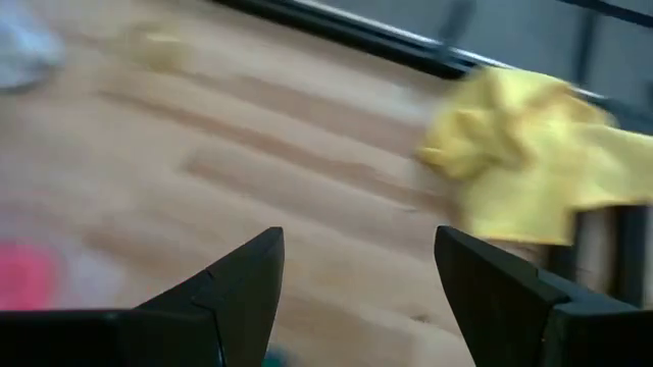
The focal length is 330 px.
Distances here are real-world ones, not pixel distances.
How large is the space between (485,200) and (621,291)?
139 mm

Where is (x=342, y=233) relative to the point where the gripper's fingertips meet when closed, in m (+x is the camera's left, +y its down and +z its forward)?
(0.002, 0.025, 0.183)

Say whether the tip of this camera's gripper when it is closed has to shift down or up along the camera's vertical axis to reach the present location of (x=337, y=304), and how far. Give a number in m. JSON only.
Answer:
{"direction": "down", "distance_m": 0.081}

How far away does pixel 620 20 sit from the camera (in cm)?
38.3

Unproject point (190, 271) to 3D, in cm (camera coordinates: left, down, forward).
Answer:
(11.9, 7.3, 27.7)

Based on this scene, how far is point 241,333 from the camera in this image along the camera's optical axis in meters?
0.070

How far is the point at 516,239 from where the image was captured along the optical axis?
0.937 feet

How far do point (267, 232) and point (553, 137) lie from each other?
0.886 feet

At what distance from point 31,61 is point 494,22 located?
46.9 cm

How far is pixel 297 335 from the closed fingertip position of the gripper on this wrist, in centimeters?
19.2

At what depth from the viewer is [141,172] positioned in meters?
0.300

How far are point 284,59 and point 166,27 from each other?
12.8cm

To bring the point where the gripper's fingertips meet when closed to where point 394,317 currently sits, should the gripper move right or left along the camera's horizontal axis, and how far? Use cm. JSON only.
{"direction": "right", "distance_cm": 4.1}

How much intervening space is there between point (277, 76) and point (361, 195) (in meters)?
0.148

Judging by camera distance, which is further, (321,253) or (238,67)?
(238,67)

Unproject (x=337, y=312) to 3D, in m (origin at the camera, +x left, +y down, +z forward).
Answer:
(-0.004, 0.105, 0.273)

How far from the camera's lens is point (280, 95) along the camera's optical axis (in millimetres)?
330

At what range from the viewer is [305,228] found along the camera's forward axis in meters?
0.292

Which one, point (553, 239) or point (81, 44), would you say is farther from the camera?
point (81, 44)

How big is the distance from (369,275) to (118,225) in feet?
0.727

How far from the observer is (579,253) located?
0.284 meters

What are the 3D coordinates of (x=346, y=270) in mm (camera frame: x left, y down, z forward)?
(-12, 73, 283)

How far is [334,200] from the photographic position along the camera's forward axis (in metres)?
0.301

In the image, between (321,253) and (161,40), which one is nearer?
(321,253)

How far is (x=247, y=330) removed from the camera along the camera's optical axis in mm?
73
